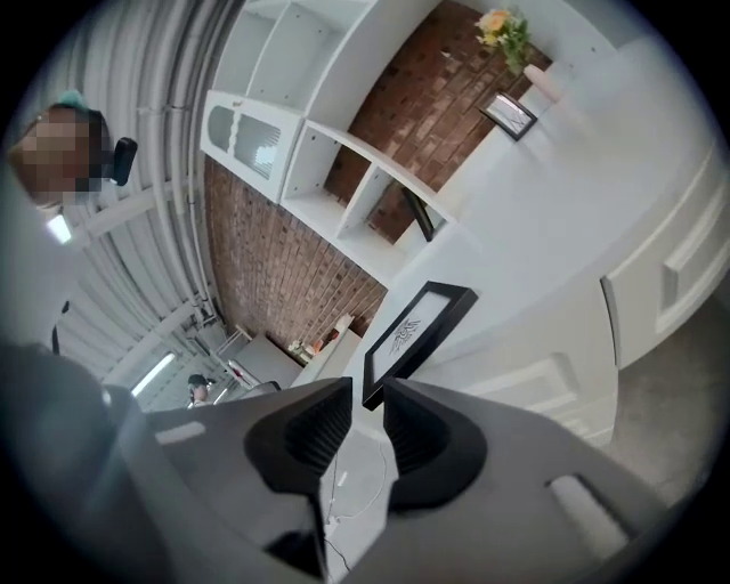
Query: Let me know the depth of the point at [322, 171].
Result: about 0.571 m
Query: Find the depth of the point at [213, 382].
Result: about 3.391 m
Query: Out of the point at [325, 452] and the point at [292, 281], which is closer in?
Result: the point at [325, 452]
Query: What's the depth of the point at [283, 362] in this frame?
Result: about 1.987 m
Query: closest to cam between the point at [298, 176] and the point at [326, 294]?
Result: the point at [298, 176]
Query: The point at [283, 362] and the point at [213, 382]: distance?
Result: about 3.622 m
